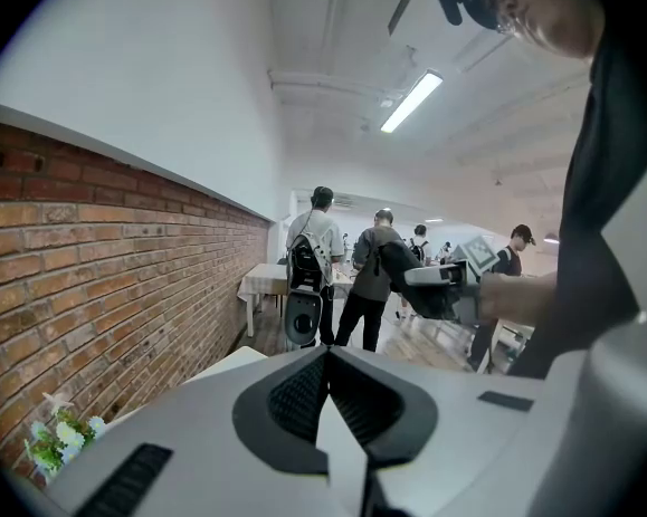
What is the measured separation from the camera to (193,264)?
0.88 meters

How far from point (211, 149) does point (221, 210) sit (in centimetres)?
55.4

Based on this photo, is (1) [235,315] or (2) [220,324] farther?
(1) [235,315]

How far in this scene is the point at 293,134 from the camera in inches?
107.96

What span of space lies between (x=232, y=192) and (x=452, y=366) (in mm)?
2723

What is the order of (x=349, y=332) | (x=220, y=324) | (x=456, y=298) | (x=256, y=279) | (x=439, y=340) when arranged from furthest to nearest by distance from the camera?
(x=439, y=340)
(x=256, y=279)
(x=349, y=332)
(x=220, y=324)
(x=456, y=298)

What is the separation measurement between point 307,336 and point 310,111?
9.830 feet

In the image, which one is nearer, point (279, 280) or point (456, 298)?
point (456, 298)

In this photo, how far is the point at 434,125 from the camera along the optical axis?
219.9 cm

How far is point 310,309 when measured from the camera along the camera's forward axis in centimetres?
135.4

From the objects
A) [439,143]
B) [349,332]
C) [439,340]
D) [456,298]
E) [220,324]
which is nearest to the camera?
[456,298]

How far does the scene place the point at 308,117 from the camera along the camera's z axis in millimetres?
2274

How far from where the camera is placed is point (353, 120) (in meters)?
2.24

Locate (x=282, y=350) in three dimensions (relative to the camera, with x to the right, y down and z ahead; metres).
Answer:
(-0.447, 0.990, 1.656)

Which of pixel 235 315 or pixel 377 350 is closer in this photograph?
pixel 235 315

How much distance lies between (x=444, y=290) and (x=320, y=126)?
3422 millimetres

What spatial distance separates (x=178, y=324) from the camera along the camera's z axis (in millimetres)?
708

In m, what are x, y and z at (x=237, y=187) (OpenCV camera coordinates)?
(-0.637, -0.538, 1.136)

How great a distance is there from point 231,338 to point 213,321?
476mm

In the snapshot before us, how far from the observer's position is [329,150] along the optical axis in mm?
2989

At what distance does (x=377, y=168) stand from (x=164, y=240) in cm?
356.4

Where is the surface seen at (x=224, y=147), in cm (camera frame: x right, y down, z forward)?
(-59.1, -67.1, 83.3)

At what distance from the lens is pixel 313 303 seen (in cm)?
135.1
